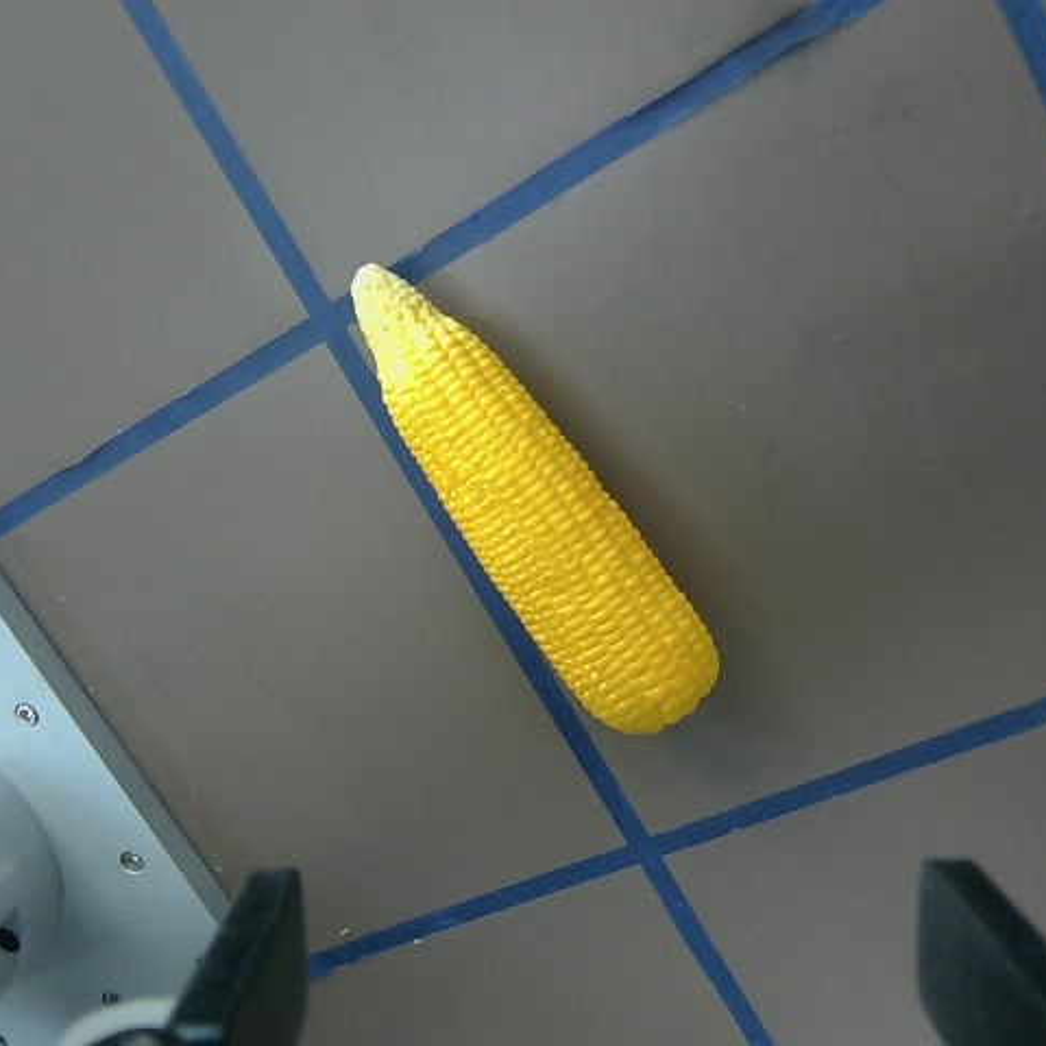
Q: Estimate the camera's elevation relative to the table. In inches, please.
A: 13.5 in
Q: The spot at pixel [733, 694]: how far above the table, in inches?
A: 0.0 in
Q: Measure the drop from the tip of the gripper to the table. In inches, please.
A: 8.3 in
